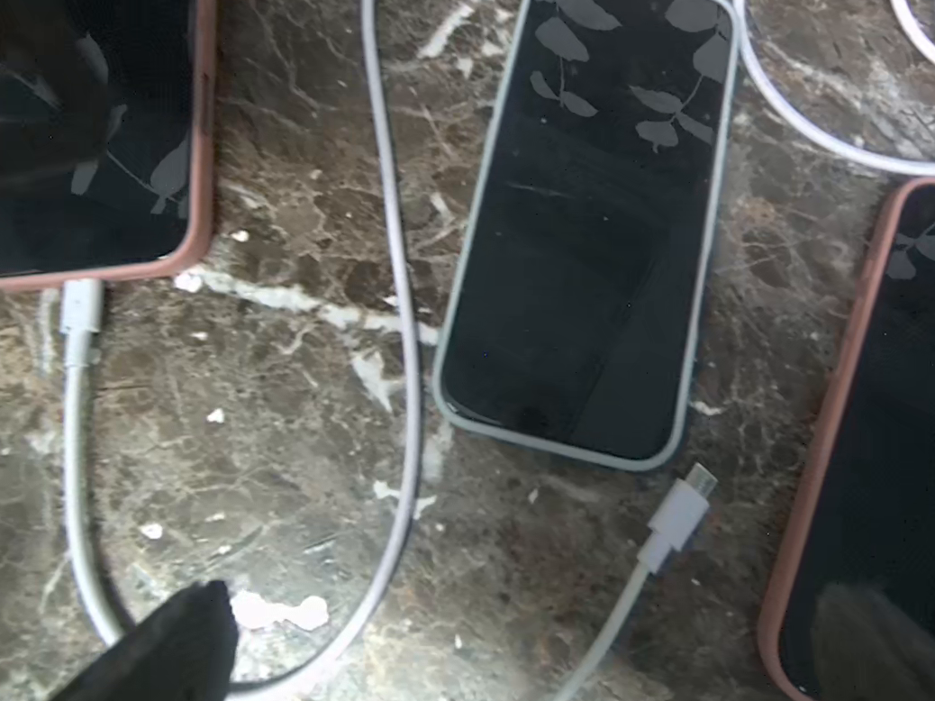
Q: do i go right to grab the phone at (564, 352)?
A: Yep.
Q: Would a 20 centimetres advance of the TCP along its approach vector fall short of the phone at (564, 352)?
A: Nope.
